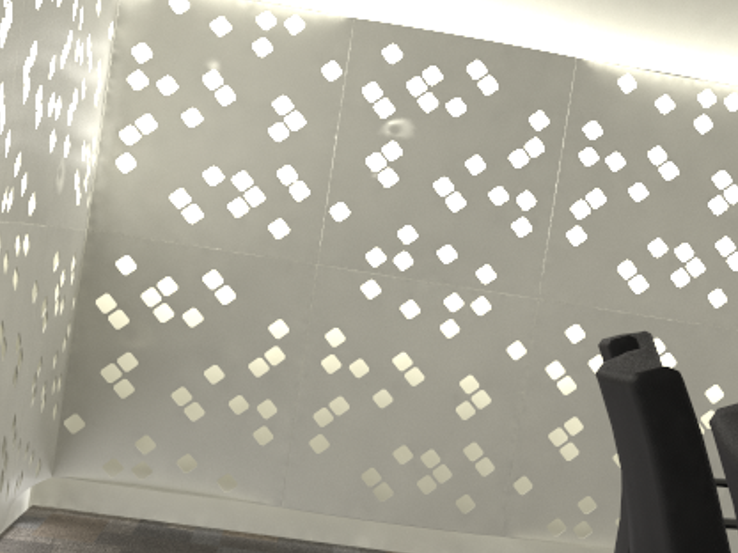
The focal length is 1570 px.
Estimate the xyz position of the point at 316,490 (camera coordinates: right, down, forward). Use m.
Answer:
(-0.14, 0.57, 4.19)

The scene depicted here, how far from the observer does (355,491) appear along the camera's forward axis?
4180 millimetres

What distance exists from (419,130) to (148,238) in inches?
29.9

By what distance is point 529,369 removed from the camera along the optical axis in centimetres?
420

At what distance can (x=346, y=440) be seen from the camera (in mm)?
4188

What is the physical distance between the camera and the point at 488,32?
14.2 feet

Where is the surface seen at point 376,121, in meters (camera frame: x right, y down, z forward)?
(0.02, -0.41, 4.18)

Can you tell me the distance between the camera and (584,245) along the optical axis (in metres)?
4.20

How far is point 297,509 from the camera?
13.7 ft

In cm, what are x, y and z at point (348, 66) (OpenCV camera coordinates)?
(-5, -55, 417)

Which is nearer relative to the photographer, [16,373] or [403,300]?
[16,373]

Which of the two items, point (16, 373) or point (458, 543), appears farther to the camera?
point (458, 543)

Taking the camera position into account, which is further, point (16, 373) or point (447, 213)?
point (447, 213)

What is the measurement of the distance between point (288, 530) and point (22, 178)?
4.82 feet

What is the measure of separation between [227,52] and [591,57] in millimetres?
988

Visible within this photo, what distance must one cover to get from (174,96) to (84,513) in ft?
3.74

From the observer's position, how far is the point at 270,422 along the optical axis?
4189mm

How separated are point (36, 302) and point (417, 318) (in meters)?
1.08

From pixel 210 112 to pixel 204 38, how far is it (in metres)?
0.19

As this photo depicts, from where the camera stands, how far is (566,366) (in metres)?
4.20

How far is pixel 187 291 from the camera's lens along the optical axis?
13.6ft
